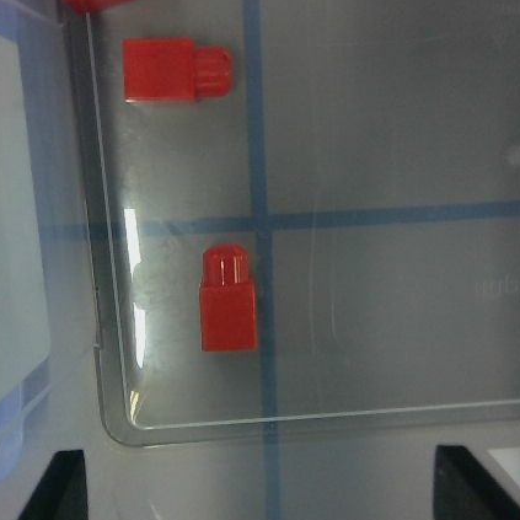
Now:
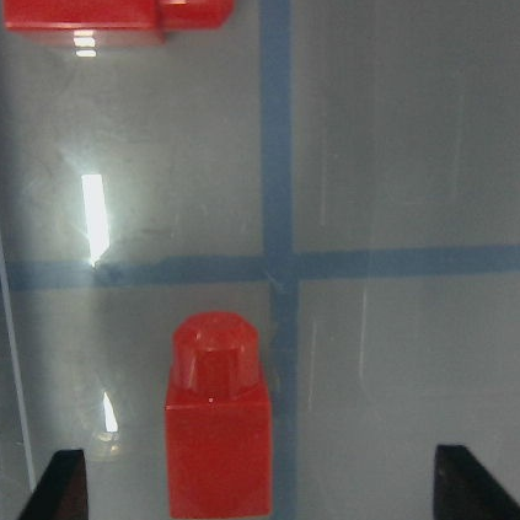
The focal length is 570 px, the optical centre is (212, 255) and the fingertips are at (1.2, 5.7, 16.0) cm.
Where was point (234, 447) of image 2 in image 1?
[235, 309]
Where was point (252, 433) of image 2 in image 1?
[245, 302]
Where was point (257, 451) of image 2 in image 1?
[247, 311]
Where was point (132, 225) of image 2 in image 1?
[180, 201]
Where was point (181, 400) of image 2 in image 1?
[207, 285]
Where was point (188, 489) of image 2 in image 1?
[212, 334]
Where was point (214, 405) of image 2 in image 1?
[225, 286]
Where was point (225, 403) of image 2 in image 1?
[231, 286]
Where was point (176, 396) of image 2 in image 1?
[205, 284]
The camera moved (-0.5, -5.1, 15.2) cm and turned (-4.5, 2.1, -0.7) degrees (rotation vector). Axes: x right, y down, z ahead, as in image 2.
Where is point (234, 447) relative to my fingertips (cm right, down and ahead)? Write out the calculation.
In image 1: (235, 309)
Lens distortion: small
With the camera's turn undone = (235, 309) rotated by (4.5, -2.1, 0.7) degrees = (214, 264)
Parallax in y = 264 - 447 = -183 px
Pixels from centre = 264 - 255 = 9 px
Depth = (focal length * move down - pixels from centre * move ahead) / parallax = (570 * (-5.1) - 9 * 15.2) / (-183) = (-2907 - 136.8) / (-183) = -3043.8 / (-183) = 16.6 cm
Right of the camera = (x - centre x) * depth / focal length = (234 - 212) * 16.6 / 570 = 0.6 cm
Down from the camera = (y - centre y) * depth / focal length = (447 - 255) * 16.6 / 570 = 5.6 cm
From the fingertips = (right, down, depth) - fingertips = (0.6, 5.6, 16.6) - (1.2, 5.7, 16.0) = (-0.6, -0.1, 0.6) cm
Between the fingers? maybe
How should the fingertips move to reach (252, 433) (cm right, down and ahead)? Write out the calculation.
In image 1: (245, 302)
Lens distortion: small
With the camera's turn undone = (245, 302) rotated by (4.5, -2.1, 0.7) degrees = (224, 257)
Parallax in y = 257 - 433 = -176 px
Pixels from centre = 257 - 255 = 2 px
Depth = (focal length * move down - pixels from centre * move ahead) / parallax = (570 * (-5.1) - 2 * 15.2) / (-176) = (-2907 - 30.4) / (-176) = -2937.4 / (-176) = 16.7 cm
Right of the camera = (x - centre x) * depth / focal length = (252 - 212) * 16.7 / 570 = 1.2 cm
Down from the camera = (y - centre y) * depth / focal length = (433 - 255) * 16.7 / 570 = 5.2 cm
From the fingertips = (right, down, depth) - fingertips = (1.2, 5.2, 16.7) - (1.2, 5.7, 16.0) = (0.0, -0.5, 0.7) cm
Between the fingers? maybe
